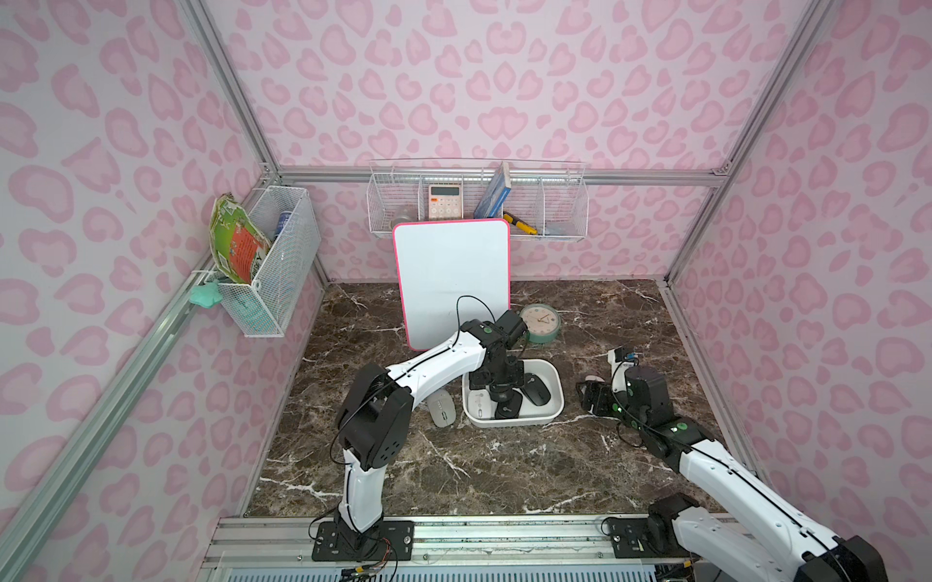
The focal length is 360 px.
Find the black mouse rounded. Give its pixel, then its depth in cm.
(534, 389), 94.8 cm
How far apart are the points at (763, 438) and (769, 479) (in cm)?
9.3
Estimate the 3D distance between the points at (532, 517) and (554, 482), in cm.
9.0
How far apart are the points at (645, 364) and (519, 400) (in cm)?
38.7
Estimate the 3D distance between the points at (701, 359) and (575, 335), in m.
0.37
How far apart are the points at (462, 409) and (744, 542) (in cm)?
55.9
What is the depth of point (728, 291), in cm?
101.1
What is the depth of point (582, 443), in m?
0.88
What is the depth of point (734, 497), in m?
0.49
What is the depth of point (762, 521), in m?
0.46
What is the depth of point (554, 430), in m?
0.90
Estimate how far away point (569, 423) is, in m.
0.92
